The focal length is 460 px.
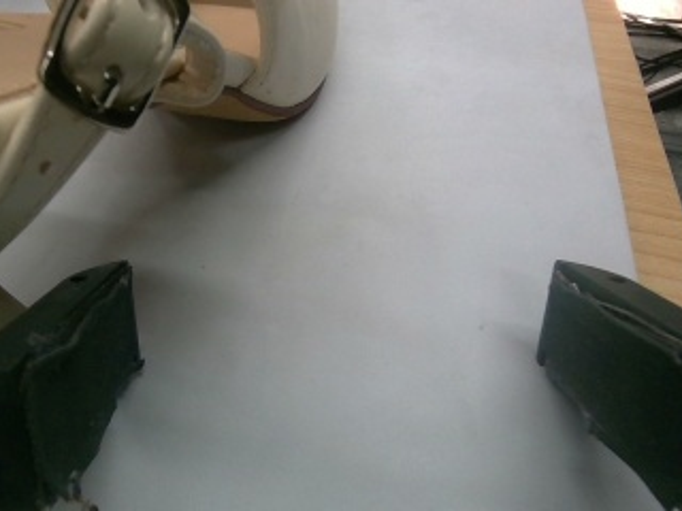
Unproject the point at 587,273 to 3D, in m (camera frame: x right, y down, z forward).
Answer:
(0.044, 0.003, 0.087)

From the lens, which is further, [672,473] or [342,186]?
[342,186]

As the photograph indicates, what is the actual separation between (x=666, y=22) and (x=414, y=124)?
4.631 feet

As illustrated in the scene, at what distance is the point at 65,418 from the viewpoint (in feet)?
0.193

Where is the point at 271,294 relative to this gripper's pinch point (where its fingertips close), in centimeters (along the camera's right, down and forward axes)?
(-1.5, 0.3, -0.1)

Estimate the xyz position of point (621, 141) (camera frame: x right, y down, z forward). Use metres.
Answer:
(0.105, -0.043, 0.184)

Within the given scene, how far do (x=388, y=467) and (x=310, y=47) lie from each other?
10.5 centimetres

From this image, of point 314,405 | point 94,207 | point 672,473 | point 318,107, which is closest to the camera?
point 672,473

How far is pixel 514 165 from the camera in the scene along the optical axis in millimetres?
147

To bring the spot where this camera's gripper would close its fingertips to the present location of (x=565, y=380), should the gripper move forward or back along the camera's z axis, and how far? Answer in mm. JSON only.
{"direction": "back", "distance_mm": 26}

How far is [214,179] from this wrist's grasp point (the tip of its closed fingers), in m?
0.050

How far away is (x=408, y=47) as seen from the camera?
0.183 meters

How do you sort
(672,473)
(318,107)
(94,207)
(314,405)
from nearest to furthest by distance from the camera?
(672,473) → (314,405) → (94,207) → (318,107)

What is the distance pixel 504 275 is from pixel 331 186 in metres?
0.052

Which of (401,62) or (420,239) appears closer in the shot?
(420,239)

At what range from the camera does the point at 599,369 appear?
0.259ft

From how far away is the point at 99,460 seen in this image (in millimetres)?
78

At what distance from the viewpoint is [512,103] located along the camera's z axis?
6.54 inches

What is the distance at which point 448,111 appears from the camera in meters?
0.160

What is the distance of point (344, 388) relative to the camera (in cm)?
10.0

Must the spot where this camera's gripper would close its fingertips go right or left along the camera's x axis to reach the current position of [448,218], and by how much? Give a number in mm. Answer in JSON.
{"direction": "right", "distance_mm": 31}

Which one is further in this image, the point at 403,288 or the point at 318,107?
the point at 318,107

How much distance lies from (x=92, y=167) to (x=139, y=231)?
0.032m

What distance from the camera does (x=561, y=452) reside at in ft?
0.318

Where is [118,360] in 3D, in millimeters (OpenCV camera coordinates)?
(-38, 18, 76)

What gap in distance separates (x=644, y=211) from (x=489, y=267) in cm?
7.4

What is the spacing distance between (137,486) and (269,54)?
0.095 metres
